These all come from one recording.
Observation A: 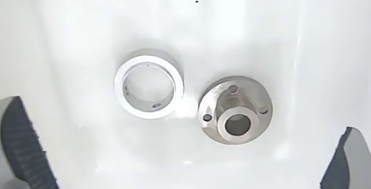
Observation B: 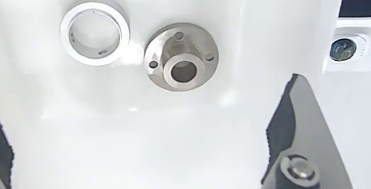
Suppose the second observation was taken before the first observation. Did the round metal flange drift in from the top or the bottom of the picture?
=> the top
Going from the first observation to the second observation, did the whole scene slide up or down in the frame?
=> up
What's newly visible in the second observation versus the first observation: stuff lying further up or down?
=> down
